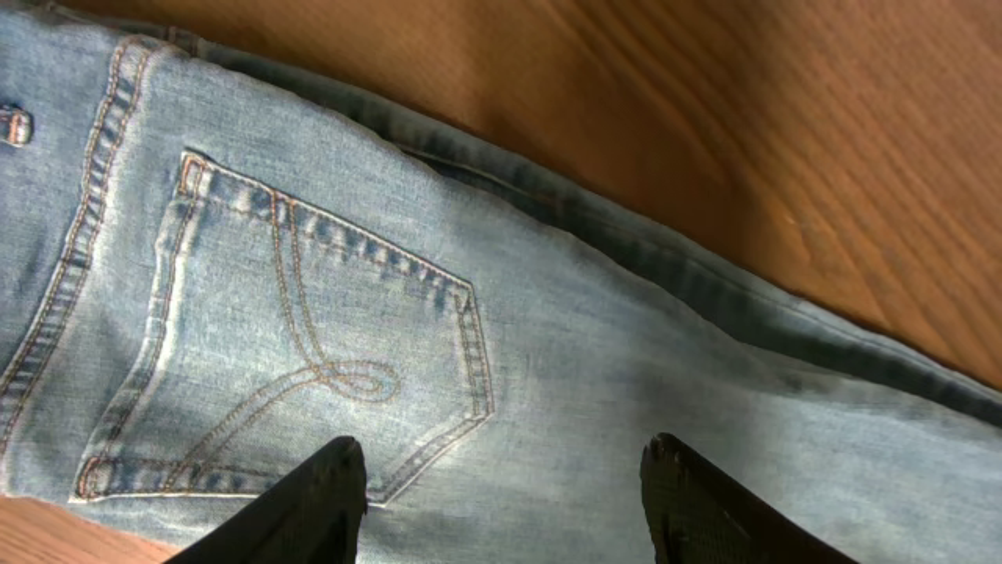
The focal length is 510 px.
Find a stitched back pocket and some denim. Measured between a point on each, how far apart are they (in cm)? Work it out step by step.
Stitched back pocket: pixel (315, 339), depth ≈ 20.5 cm
Denim: pixel (304, 273), depth ≈ 19.5 cm
Gap across the image ≈ 2.6 cm
Depth gap = 20.5 - 19.5 = 1.0 cm
Distance = √(gap across the image² + depth gap²) = √(2.6² + 1.0²) = 2.8 cm
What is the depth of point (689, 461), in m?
0.079
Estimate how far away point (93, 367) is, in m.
0.202
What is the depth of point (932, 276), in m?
0.271
